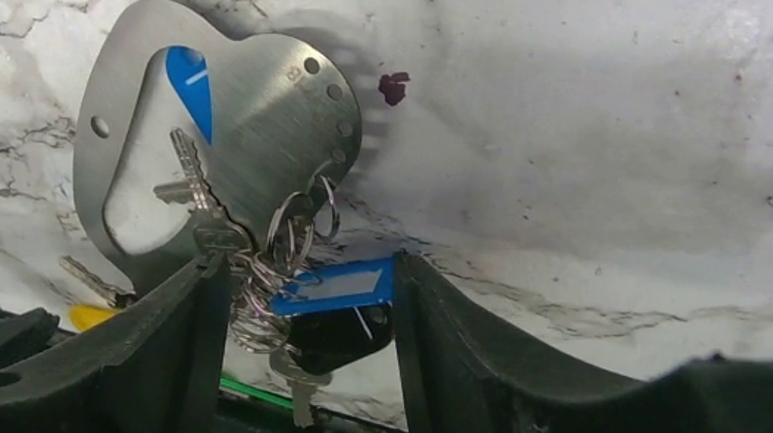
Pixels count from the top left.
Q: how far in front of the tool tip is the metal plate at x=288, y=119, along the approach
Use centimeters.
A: 3.4 cm.
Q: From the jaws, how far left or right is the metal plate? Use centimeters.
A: Left: 0.5 cm.
